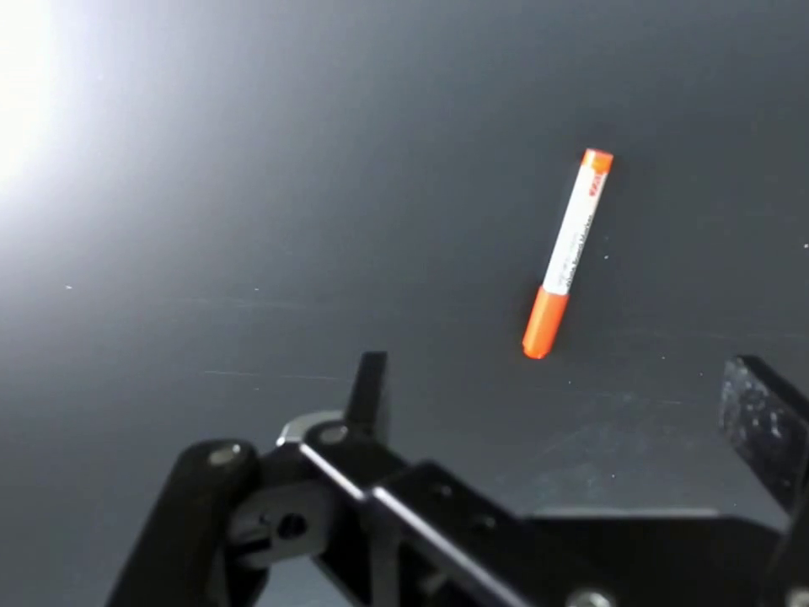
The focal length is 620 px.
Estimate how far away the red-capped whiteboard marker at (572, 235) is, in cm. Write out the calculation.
Real size ≈ 14.5 cm
Edges: (532, 358), (601, 150)
Apparent size = √((601 − 532)² + (358 − 150)²) = 219 px
Distance = focal length × real size / apparent size = 620 × 14.5 / 219 = 41.1 cm
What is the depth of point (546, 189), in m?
0.385
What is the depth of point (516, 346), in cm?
43.3
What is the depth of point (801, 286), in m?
0.396
